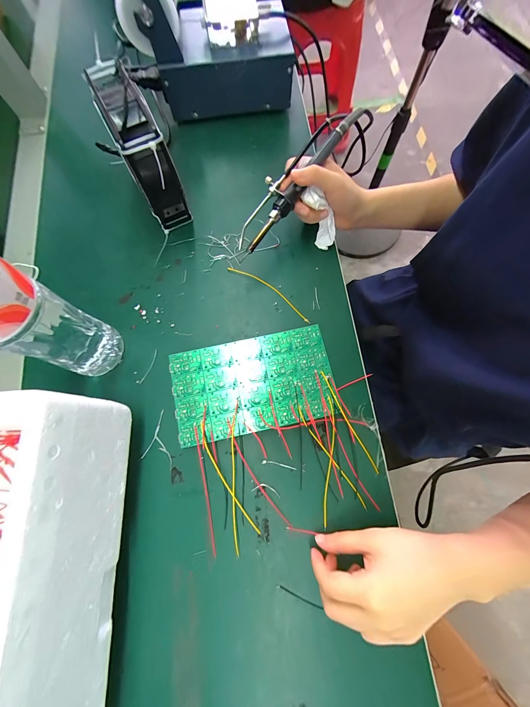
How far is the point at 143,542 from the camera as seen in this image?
271mm

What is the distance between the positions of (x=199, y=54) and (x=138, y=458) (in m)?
0.504

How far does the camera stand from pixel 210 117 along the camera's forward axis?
1.363 ft

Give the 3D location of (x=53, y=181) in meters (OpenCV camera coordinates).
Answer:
(-0.305, -0.248, 0.391)

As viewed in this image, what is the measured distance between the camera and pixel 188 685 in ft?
0.799

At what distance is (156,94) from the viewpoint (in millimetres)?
391

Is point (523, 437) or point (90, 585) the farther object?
point (523, 437)

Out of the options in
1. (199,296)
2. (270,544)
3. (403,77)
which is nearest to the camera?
(270,544)

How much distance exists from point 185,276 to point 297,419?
0.225 meters

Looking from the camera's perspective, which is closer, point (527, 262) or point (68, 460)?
point (68, 460)

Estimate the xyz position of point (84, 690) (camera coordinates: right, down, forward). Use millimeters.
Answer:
(-128, 239, 192)

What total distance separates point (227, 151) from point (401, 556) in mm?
540

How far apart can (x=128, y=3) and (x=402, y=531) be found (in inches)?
23.53

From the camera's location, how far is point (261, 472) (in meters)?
0.289

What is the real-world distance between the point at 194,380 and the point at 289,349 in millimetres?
113

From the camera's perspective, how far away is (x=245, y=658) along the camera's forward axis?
249mm

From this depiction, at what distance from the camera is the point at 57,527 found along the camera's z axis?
0.177 meters

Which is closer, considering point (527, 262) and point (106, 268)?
point (527, 262)

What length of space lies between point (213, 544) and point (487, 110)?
523 millimetres

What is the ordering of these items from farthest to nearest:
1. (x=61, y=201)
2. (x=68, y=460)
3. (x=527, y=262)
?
(x=61, y=201) → (x=527, y=262) → (x=68, y=460)

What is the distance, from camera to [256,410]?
29.3 centimetres

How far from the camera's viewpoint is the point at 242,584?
26.3 cm

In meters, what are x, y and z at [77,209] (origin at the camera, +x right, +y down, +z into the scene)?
(-0.274, -0.211, 0.397)
